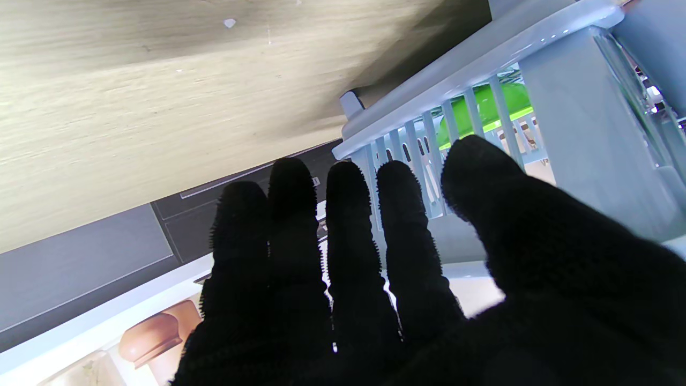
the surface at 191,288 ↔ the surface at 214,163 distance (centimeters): 23.2
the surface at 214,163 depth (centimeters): 38.6
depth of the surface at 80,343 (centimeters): 39.6
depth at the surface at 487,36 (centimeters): 20.0
